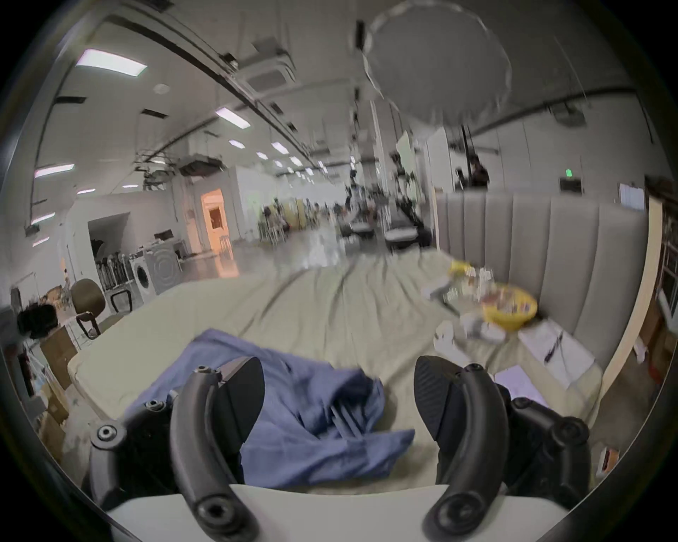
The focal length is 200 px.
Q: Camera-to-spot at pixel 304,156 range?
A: 6.92 meters, roughly.
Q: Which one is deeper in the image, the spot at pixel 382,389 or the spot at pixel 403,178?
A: The more distant is the spot at pixel 403,178.
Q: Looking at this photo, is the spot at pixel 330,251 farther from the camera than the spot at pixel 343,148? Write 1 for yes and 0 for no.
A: 0
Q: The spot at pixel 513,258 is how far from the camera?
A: It's about 0.51 meters away.
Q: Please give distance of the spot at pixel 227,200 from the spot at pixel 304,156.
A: I get 3.40 meters.
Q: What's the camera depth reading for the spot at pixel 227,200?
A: The spot at pixel 227,200 sits about 6.53 meters away.
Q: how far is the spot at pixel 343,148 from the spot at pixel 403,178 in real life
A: Approximately 5.69 meters.
